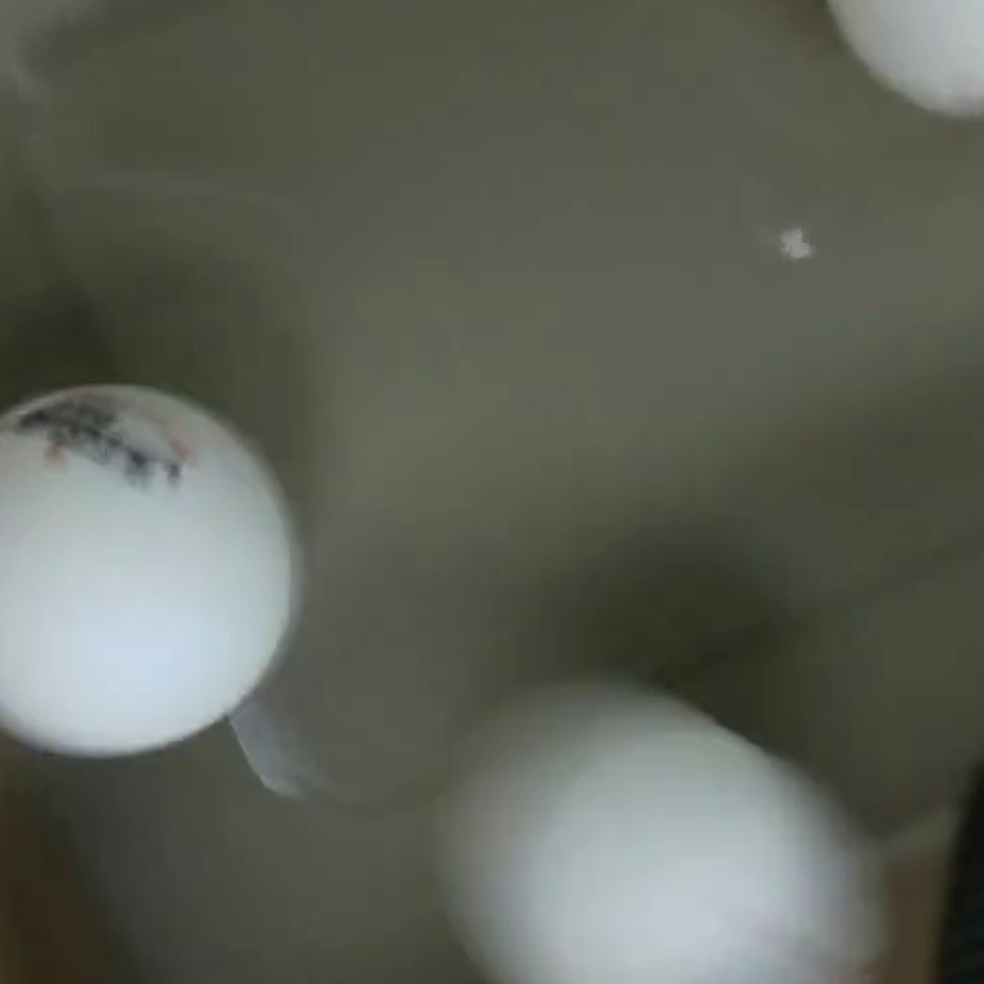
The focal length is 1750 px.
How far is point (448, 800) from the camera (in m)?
0.220
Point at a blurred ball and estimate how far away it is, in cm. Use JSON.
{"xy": [658, 885], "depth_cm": 19.6}
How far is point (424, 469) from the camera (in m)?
0.216
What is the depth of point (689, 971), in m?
0.193
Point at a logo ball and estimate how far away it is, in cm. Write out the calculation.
Pixel: (105, 568)
Edges: (106, 386), (106, 757)
Apparent size = 757 - 386 = 371 px
Actual size: about 3.8 cm
Distance from the camera = focal length * actual size / apparent size = 1750 * 3.8 / 371 = 17.9 cm
